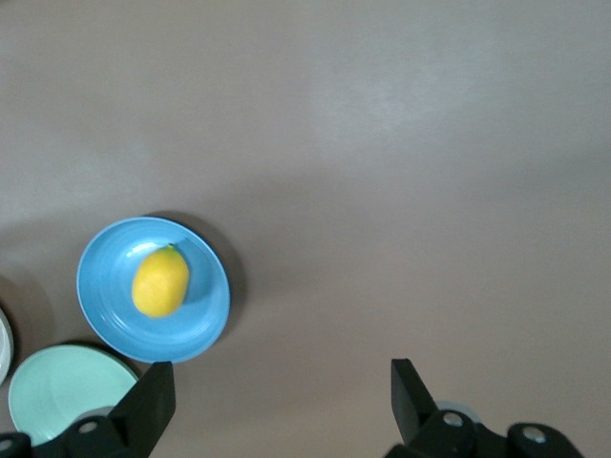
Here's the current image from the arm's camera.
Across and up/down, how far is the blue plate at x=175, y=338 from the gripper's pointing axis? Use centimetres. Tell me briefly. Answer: Shift 16.3 centimetres to the left and 12.1 centimetres down.
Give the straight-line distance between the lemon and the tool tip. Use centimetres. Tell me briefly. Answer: Roughly 30.5 centimetres.
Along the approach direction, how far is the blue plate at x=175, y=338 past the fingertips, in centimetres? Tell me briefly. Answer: About 31.7 centimetres along the axis.
